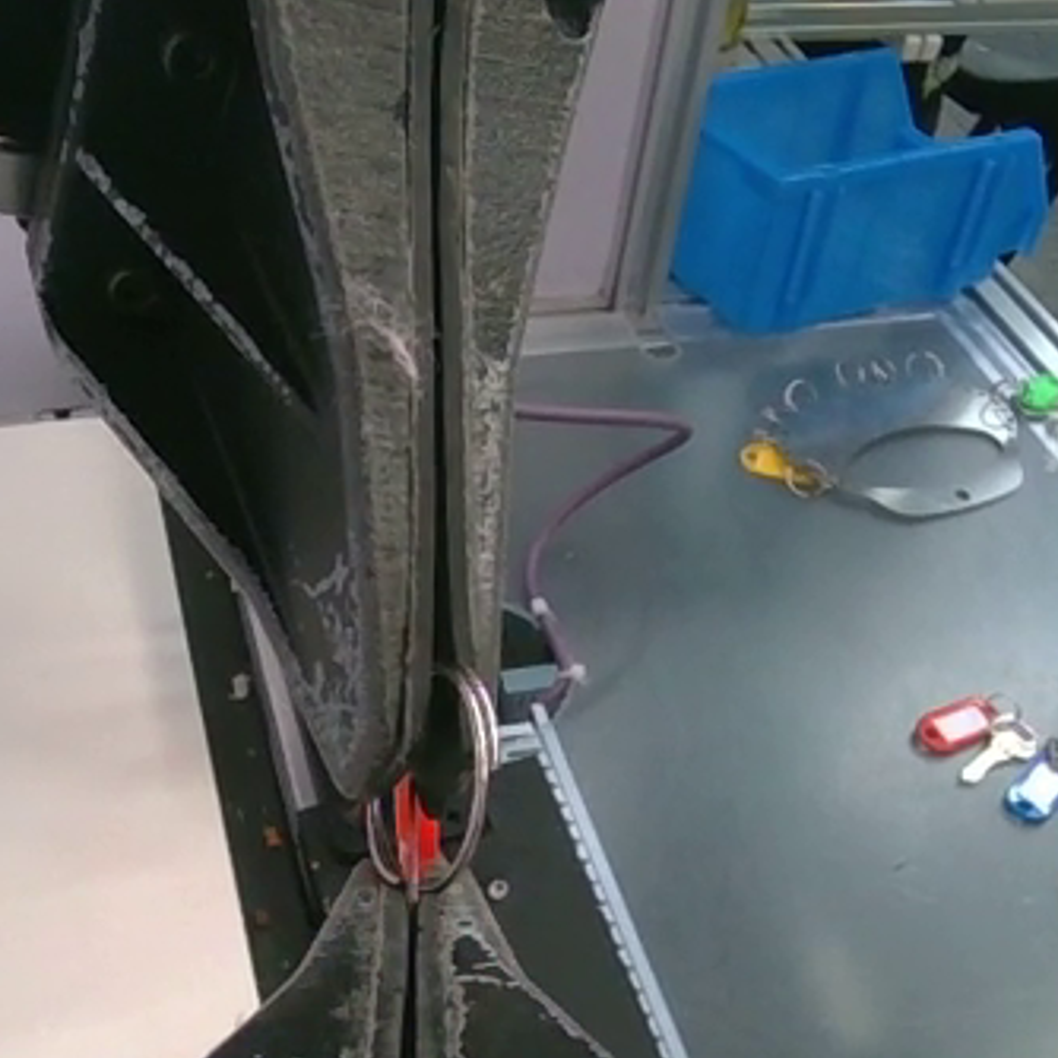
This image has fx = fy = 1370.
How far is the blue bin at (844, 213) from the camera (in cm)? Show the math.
Physical size ~ 23.6 cm
Edges: (685, 211), (1039, 158)
Apparent size = sqrt((1039 - 685)**2 + (211 - 158)**2) = 358 px
Distance from the camera = focal length * physical size / apparent size = 1370 * 23.6 / 358 = 90.3 cm
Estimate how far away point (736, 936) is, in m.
0.593
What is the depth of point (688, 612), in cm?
72.1
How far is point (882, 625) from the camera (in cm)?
72.6
